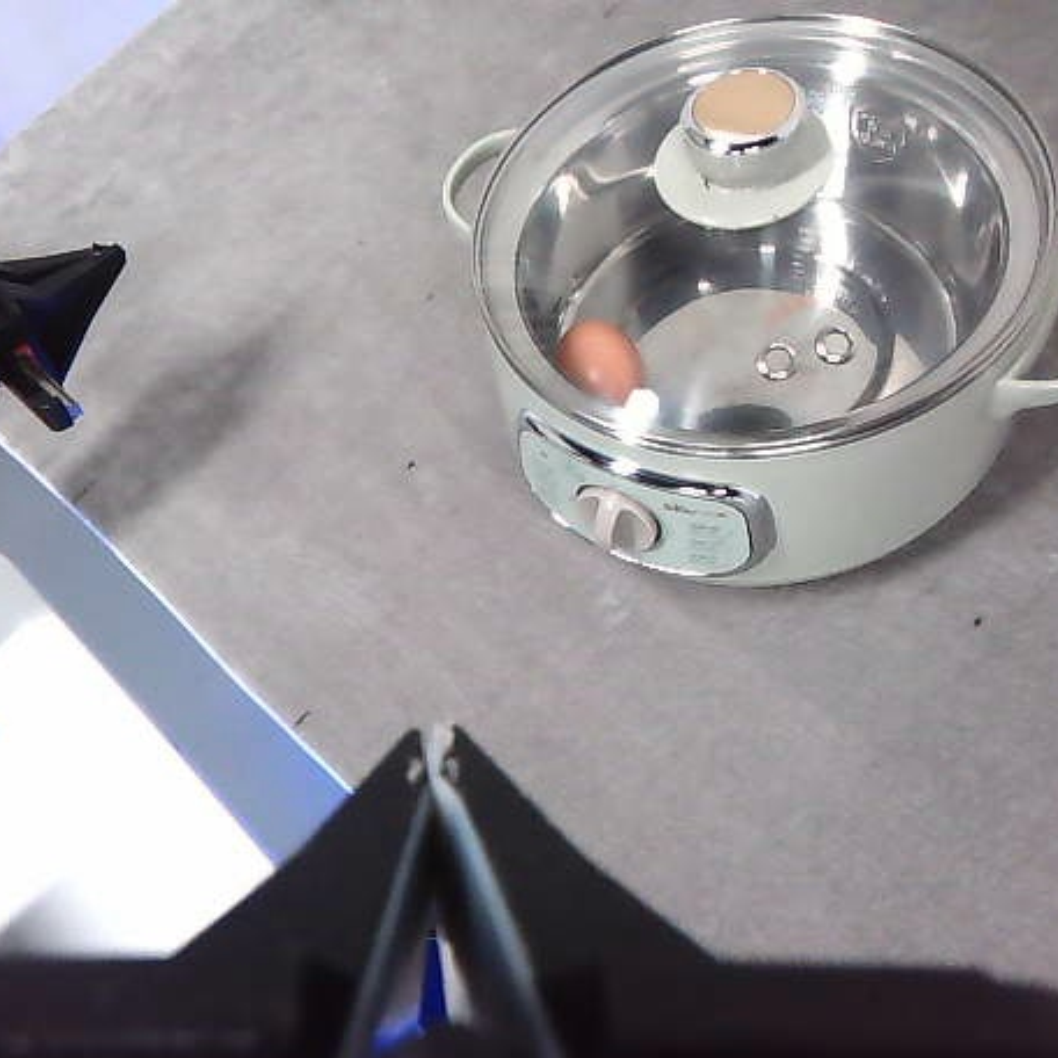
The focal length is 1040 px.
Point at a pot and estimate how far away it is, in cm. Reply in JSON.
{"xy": [882, 523], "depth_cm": 45.2}
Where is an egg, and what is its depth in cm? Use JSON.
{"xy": [602, 353], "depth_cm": 52.8}
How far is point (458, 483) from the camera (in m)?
0.589
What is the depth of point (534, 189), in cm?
51.0
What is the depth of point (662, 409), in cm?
53.2
